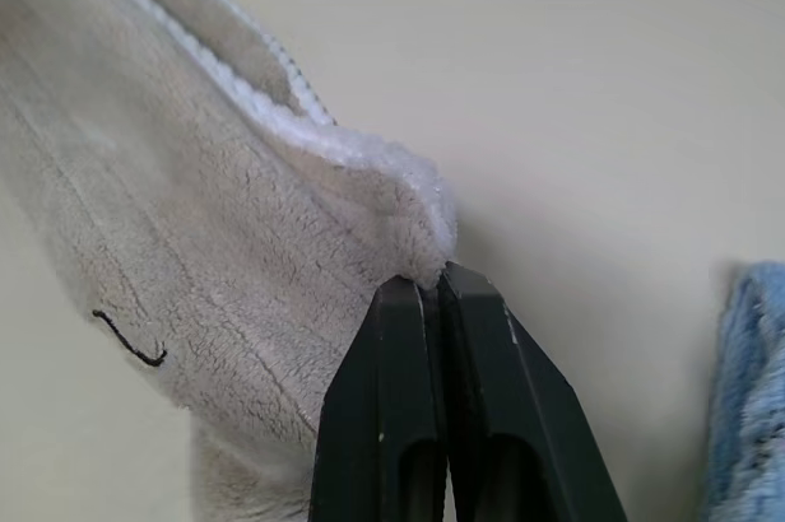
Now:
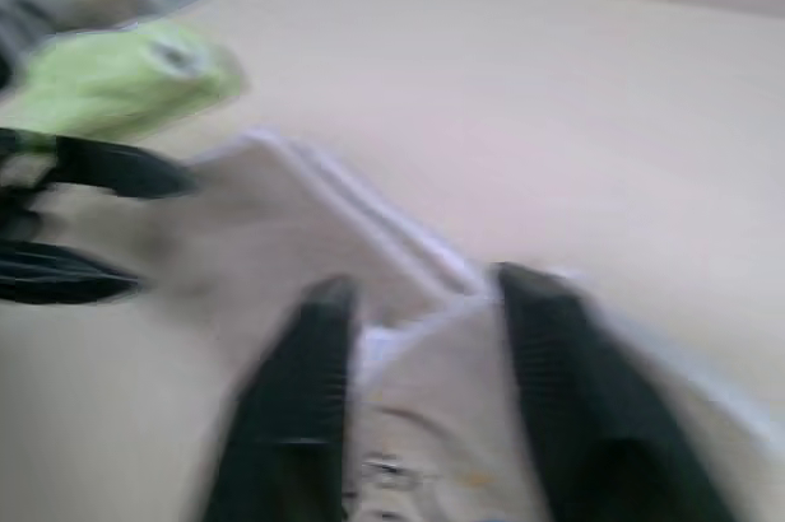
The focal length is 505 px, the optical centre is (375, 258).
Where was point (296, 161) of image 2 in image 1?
out of view
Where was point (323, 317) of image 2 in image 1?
on the gripper
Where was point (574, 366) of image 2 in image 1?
on the gripper
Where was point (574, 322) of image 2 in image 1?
on the gripper
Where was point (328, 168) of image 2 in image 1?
out of view
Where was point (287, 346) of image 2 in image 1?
on the gripper
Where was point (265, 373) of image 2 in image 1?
on the gripper
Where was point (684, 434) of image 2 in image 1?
on the gripper
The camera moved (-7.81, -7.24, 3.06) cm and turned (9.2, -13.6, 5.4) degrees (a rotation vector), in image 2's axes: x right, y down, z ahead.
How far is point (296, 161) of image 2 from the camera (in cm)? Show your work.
Same point in image 1: out of view, so can't triangulate
Estimated depth ≈ 31.8 cm
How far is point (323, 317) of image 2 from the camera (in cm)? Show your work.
Same point in image 1: it moves with the camera, so can't triangulate
Estimated depth ≈ 7.8 cm
